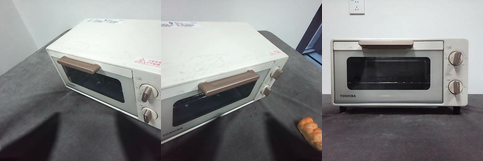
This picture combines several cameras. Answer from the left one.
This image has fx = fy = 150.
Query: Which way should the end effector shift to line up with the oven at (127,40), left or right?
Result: right
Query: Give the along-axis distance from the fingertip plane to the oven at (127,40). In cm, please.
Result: 27.6
